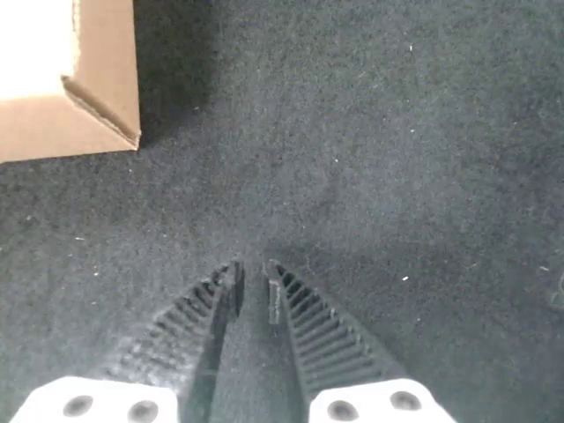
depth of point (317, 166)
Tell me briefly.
14.6 centimetres.

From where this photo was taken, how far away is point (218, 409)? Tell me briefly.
13.9 centimetres from the camera.

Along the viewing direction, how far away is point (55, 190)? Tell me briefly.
About 14.6 centimetres from the camera.

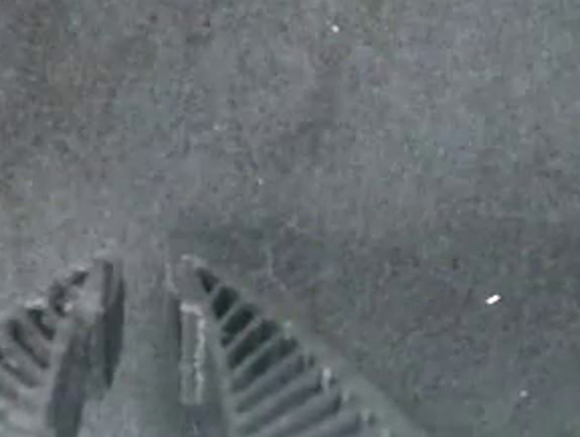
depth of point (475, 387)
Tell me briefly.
14.7 centimetres.

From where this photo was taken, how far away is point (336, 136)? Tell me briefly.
14.6 centimetres from the camera.

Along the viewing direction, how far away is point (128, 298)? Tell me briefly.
About 14.2 centimetres from the camera.

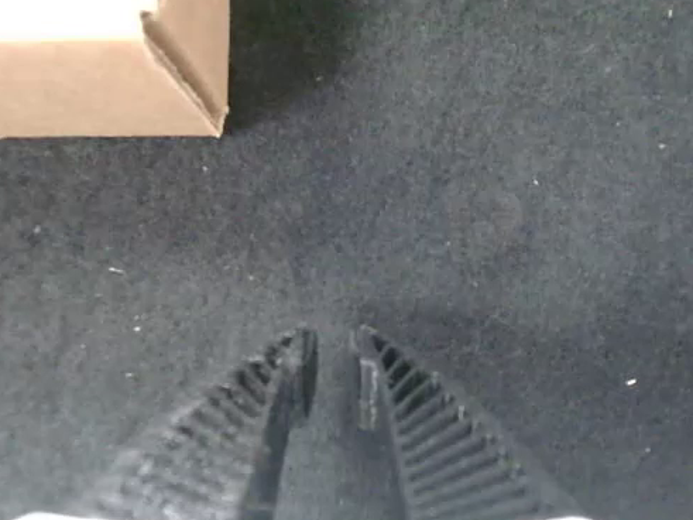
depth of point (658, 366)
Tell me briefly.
13.8 centimetres.

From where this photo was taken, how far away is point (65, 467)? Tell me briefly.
14.4 centimetres from the camera.

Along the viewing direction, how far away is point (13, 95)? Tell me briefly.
About 11.7 centimetres from the camera.

